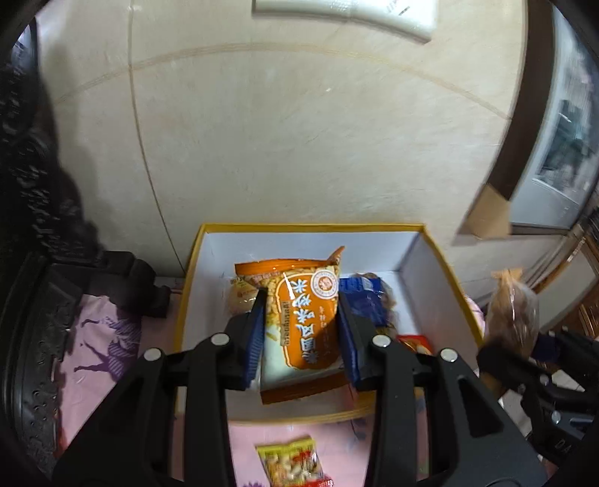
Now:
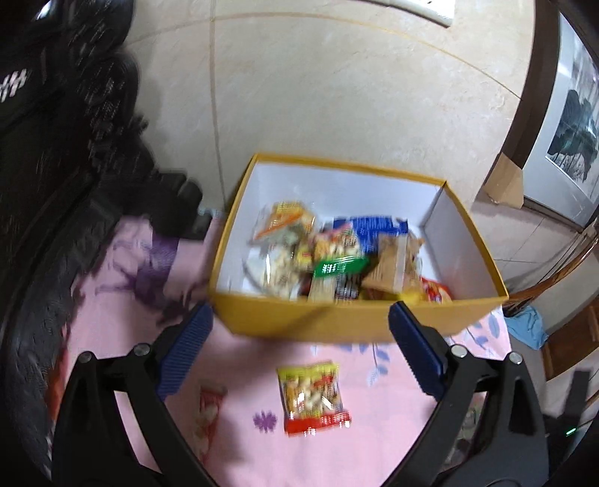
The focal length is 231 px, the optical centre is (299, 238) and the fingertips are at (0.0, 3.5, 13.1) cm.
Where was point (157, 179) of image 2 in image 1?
[105, 263]
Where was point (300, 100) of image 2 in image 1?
[244, 158]
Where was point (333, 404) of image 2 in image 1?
[313, 473]
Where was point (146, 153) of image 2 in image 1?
[88, 236]
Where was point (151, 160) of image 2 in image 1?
[95, 244]
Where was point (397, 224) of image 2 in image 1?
[369, 284]
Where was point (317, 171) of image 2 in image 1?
[274, 234]
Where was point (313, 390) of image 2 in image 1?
[293, 464]
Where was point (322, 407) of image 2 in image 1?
[304, 477]
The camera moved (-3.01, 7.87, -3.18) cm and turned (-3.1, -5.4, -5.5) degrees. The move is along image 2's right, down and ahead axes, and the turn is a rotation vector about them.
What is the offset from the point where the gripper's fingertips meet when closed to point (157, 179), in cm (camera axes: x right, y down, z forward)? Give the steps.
Same point in image 1: (105, 263)
Lens distortion: too large to triangulate
Depth ≈ 26.6 cm
Right of the camera ≈ -19.5 cm
Down from the camera ≈ -8.1 cm
From the fingertips = (right, down, depth) − fingertips = (-19.5, -8.1, 26.6) − (0.0, 3.5, 13.1) = (-19.5, -11.6, 13.5) cm
Would the fingertips close on that exact spot? no
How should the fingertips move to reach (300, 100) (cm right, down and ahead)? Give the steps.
Same point in image 1: (244, 158)
Lens distortion: too large to triangulate
Depth ≈ 26.3 cm
Right of the camera ≈ 0.2 cm
Down from the camera ≈ -18.0 cm
From the fingertips = (right, down, depth) − fingertips = (0.2, -18.0, 26.3) − (0.0, 3.5, 13.1) = (0.2, -21.5, 13.2) cm
Would the fingertips close on that exact spot? no
